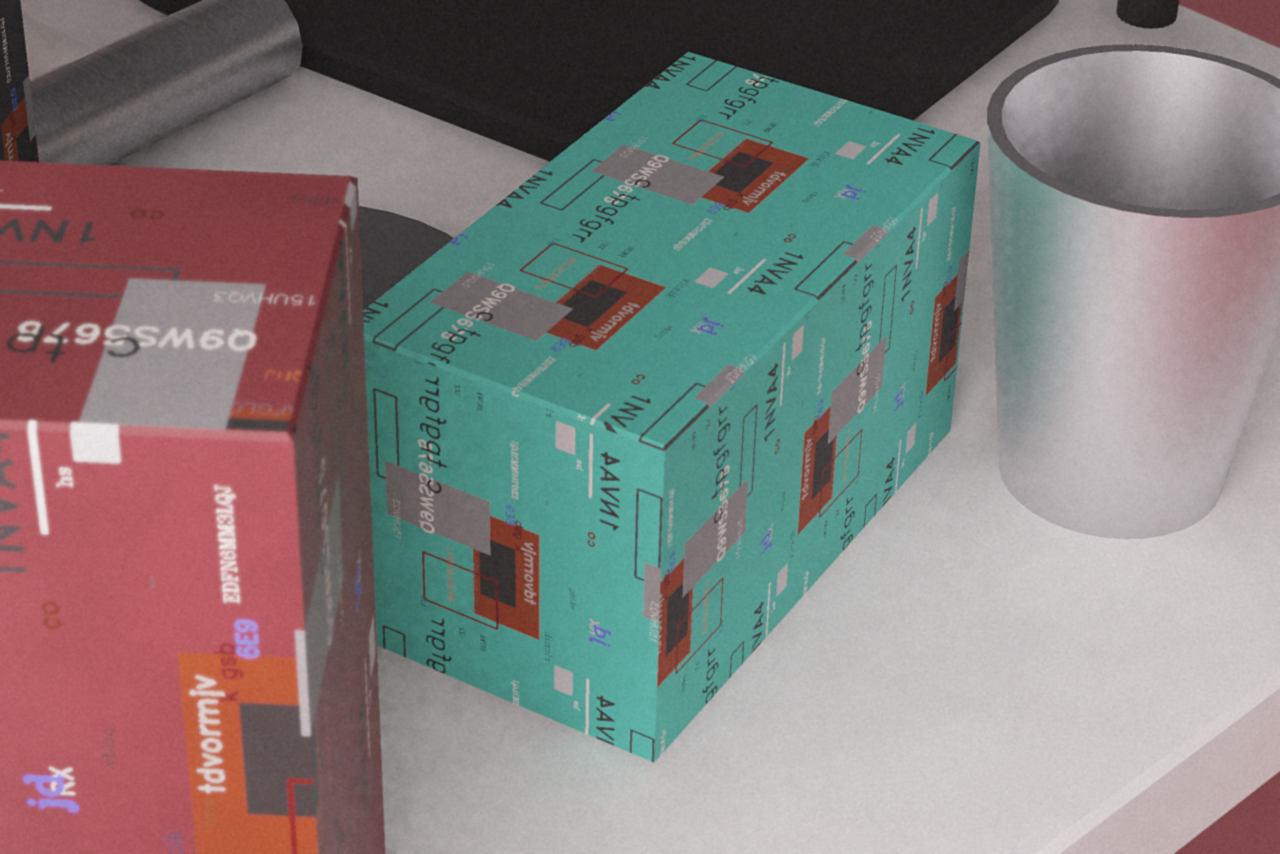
Prompt: How far back from the lens is the box at (662, 394)? Round it.
Response: 51 centimetres

Prompt: How far from the box at (662, 394) is the surface at (1189, 274)? Round it.
Response: 11 centimetres

Prompt: Depth reading at the cup at (1130, 287)? Round it.
Response: 56 centimetres

Prompt: Give me the difference in range between the surface at (1189, 274) and the surface at (322, 315), the first being farther. Round it.
Response: 19 centimetres

Prompt: How far back from the lens is the surface at (1264, 64)? Round it.
Response: 77 centimetres

Prompt: The surface at (970, 86) and the surface at (792, 473): which of them is farther from the lens?
Response: the surface at (970, 86)

Prompt: What's the z-distance of the surface at (936, 257) from the camera? Round it.
Response: 59 centimetres

